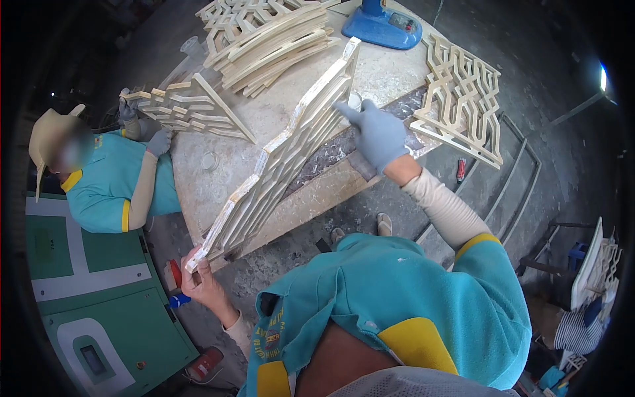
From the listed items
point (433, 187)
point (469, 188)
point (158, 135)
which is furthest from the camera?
point (469, 188)

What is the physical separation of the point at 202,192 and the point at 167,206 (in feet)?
0.777

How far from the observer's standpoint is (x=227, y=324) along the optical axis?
0.290 meters

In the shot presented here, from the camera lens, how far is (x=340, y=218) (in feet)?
4.556

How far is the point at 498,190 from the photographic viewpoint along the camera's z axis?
1160 millimetres

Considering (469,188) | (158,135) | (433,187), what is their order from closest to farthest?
(433,187), (158,135), (469,188)

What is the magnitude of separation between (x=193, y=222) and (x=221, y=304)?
1.580ft

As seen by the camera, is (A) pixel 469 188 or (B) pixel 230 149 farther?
(A) pixel 469 188

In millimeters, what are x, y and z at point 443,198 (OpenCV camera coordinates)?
(197, -7, 285)

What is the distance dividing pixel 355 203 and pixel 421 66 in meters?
0.977

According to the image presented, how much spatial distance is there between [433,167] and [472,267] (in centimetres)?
128.7

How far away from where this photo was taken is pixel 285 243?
144.9 cm

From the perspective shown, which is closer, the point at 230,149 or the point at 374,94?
the point at 374,94

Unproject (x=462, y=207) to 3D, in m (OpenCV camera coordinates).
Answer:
(0.235, 0.009, 0.281)

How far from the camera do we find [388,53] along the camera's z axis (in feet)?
1.788

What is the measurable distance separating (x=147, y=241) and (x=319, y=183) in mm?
2198

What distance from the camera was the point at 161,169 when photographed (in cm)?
59.1

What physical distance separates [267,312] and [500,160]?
0.720 m

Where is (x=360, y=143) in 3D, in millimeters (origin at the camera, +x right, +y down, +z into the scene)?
(61, -94, 312)

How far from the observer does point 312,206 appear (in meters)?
0.552

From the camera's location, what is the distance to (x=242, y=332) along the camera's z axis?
303 mm

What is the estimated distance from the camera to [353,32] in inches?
21.13
